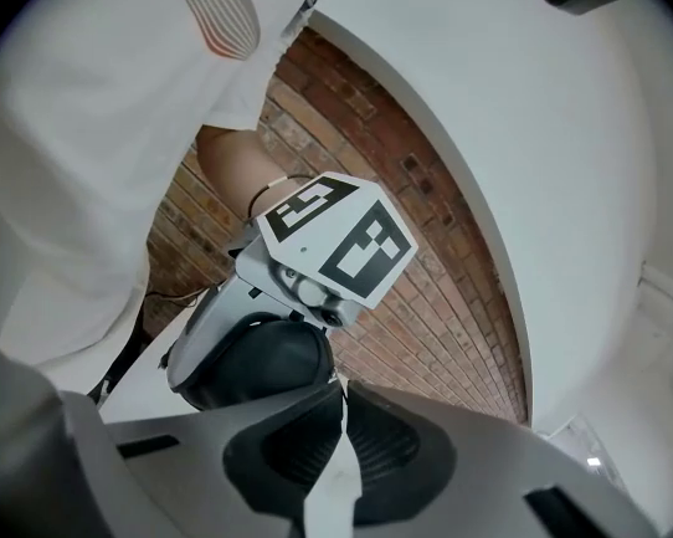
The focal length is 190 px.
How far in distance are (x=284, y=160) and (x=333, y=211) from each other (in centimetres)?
44.2

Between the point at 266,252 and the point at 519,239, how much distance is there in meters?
0.575

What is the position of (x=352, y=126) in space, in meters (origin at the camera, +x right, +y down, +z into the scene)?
(0.034, -0.358, 0.415)

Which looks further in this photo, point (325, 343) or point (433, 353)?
point (433, 353)

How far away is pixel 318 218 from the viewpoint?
107 millimetres

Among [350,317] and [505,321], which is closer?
[350,317]

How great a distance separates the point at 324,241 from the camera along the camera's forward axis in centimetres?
11.0

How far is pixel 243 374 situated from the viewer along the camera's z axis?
10.5cm

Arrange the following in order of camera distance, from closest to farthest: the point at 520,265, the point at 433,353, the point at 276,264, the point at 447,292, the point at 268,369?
the point at 268,369
the point at 276,264
the point at 520,265
the point at 447,292
the point at 433,353

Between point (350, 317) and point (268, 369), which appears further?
point (350, 317)

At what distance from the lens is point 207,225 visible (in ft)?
1.663

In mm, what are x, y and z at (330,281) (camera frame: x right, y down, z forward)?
(-4, 8, 121)

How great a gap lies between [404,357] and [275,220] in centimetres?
76.8

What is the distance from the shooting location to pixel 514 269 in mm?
393

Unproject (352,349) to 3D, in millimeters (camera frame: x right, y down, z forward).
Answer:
(58, 311, 680)

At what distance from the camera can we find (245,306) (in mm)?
124

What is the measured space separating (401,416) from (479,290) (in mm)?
724

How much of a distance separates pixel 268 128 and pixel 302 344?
532 mm

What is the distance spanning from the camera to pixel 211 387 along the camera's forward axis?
0.354ft

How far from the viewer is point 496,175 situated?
0.317 meters

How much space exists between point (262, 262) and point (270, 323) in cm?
4.2

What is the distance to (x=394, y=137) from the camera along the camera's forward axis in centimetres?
42.0

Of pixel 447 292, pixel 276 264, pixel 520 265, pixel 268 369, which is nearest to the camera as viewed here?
pixel 268 369
